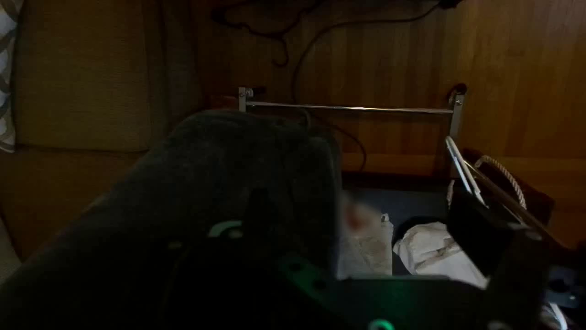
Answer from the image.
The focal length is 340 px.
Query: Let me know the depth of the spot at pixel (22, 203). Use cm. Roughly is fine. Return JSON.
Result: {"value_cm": 91}
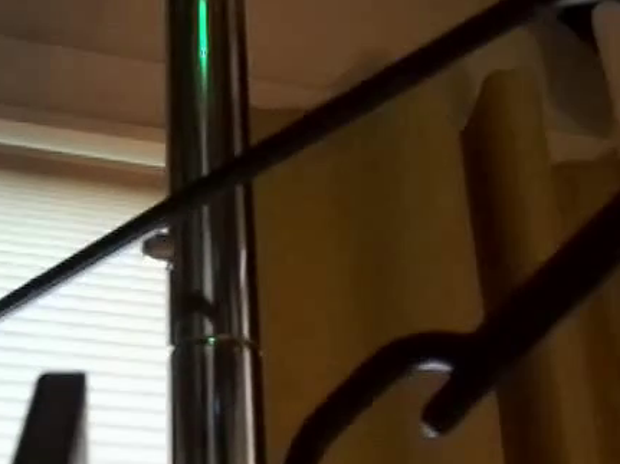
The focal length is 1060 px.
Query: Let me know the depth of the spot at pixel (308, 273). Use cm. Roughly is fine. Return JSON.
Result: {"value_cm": 122}
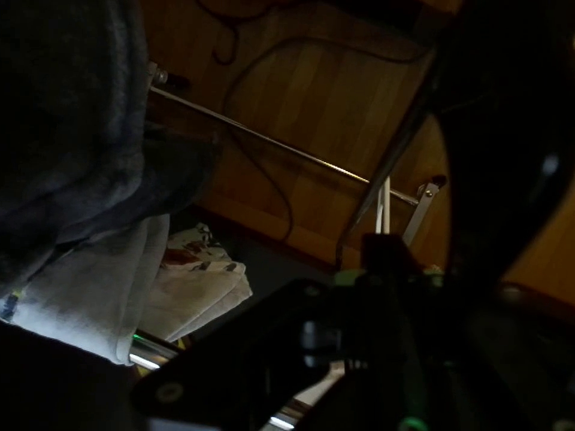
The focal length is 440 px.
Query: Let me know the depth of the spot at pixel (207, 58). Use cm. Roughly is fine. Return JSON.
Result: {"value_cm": 113}
